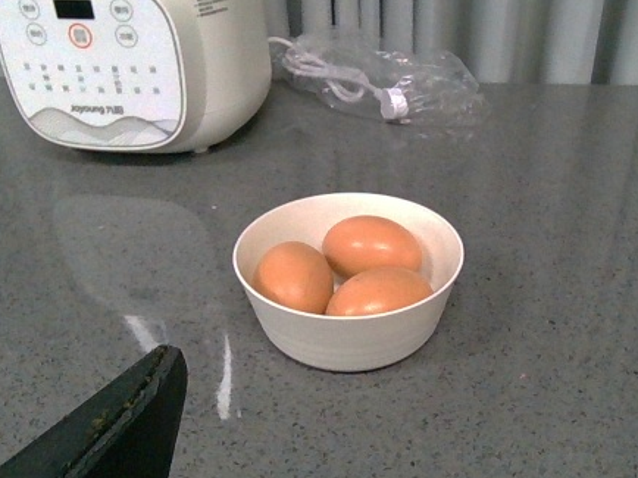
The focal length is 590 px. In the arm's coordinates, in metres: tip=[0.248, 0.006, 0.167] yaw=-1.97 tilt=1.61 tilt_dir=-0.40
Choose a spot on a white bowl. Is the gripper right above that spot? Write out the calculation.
White bowl: at (349, 327)
Spot straight below the gripper: below the image
Offset right in the image ~ -0.019 m
Offset up in the image ~ 0.133 m
Image right, in the arm's axes = (cos(yaw), sin(yaw)) = (cos(-1.97), sin(-1.97)) = (-0.389, -0.921)
Image up, in the arm's axes = (-sin(yaw), cos(yaw)) = (0.921, -0.389)
Move = offset right * image right + offset up * image up = -0.019 * (-0.389, -0.921) + 0.133 * (0.921, -0.389) = (0.130, -0.034) m
Goal = tip + move = (0.248, 0.006) + (0.130, -0.034) = (0.378, -0.028) m
Length of the move = sqrt(0.130**2 + (-0.034)**2) = 0.134 m
Lined up (within 0.02 m)? 0.134 >= 0.02, so no
